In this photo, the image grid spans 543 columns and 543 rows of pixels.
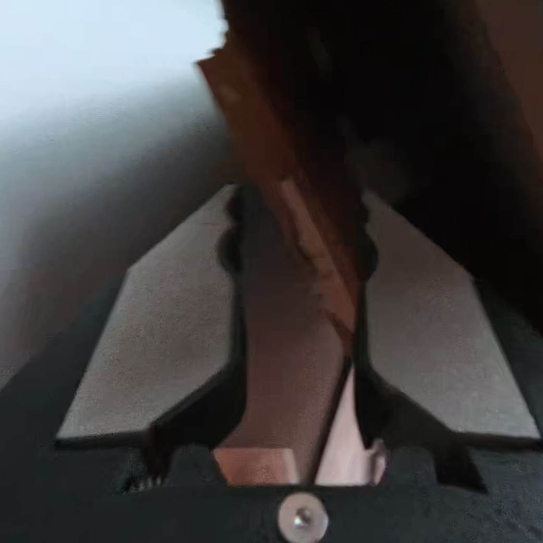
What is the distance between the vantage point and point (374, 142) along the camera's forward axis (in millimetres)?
228

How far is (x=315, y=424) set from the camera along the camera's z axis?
0.283 metres

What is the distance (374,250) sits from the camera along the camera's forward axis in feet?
0.335

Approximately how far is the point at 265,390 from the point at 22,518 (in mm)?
205

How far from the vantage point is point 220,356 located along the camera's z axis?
0.077 meters

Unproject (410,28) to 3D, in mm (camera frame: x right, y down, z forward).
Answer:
(65, -112, 179)

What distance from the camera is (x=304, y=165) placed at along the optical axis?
0.149 m

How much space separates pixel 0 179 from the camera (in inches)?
7.05

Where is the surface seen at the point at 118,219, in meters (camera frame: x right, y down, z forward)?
(-0.074, -0.027, 0.213)

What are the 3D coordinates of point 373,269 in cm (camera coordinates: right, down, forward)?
(2.6, -0.1, 10.1)

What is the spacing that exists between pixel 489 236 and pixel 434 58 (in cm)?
8.7

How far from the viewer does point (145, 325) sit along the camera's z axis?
3.31 inches

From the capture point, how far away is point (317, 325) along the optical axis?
0.309 metres

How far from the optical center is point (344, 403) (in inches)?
11.96
